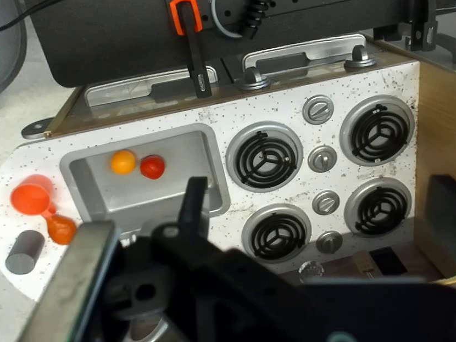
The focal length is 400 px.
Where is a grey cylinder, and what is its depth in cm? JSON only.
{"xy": [25, 252], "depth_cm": 66.1}
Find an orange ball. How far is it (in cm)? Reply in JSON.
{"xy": [123, 161], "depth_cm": 66.1}
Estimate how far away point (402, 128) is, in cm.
69.1
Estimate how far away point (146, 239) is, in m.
0.114
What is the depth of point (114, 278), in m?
0.101
